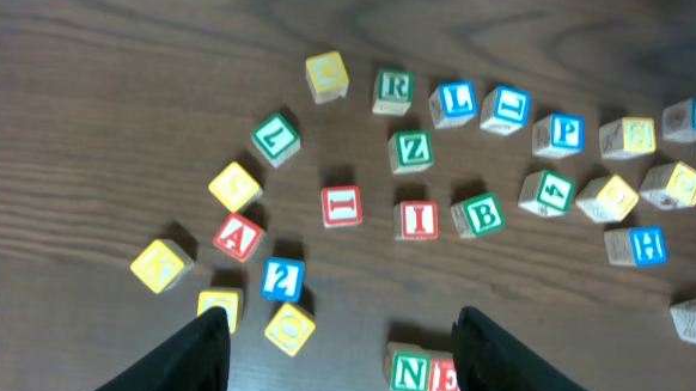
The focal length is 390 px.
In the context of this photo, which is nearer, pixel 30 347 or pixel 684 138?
pixel 30 347

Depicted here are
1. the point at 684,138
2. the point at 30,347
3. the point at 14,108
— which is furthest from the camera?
the point at 684,138

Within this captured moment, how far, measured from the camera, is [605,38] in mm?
397

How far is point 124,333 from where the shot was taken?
31.3 cm

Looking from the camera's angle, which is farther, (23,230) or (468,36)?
(468,36)

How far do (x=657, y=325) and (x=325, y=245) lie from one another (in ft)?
1.031

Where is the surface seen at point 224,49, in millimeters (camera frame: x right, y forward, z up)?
(-114, 353, 134)

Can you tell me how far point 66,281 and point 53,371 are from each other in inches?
2.77

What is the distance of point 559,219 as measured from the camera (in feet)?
1.199

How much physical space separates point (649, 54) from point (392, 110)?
282mm

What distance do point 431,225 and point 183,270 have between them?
203 mm

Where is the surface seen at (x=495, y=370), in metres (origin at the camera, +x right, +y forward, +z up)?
(0.027, 0.071, -0.031)

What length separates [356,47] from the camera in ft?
1.203

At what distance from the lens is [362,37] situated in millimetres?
369

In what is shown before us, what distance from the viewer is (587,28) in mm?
396

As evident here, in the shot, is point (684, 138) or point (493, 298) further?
point (684, 138)

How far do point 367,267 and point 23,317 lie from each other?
0.933ft

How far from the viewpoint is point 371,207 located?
1.142ft

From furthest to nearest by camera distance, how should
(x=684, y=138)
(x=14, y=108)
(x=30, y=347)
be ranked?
(x=684, y=138)
(x=14, y=108)
(x=30, y=347)

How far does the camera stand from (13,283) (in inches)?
12.12

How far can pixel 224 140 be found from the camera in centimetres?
34.2

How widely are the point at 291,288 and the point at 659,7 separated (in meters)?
0.470

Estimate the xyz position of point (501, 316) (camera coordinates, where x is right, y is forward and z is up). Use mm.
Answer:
(136, 348, -107)
